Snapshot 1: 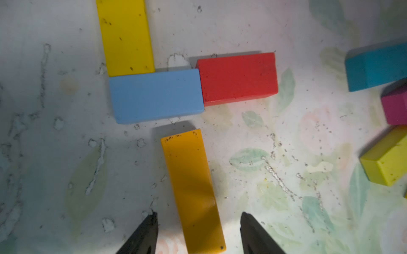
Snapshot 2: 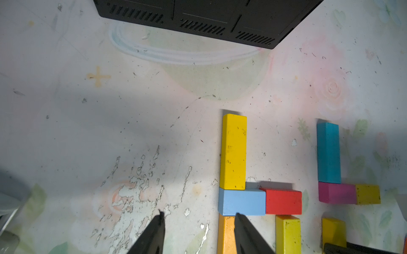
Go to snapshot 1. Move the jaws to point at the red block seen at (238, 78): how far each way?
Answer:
0.028m to the right, then 0.075m up
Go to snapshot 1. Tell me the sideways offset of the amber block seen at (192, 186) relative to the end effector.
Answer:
0.006m to the left
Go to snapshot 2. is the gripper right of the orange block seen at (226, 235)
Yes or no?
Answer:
No
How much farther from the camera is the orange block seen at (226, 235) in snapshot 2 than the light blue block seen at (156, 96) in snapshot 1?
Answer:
0.074m
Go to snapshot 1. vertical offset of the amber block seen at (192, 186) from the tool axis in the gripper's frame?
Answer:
0.015m up
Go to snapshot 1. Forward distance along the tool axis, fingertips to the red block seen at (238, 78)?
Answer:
0.046m
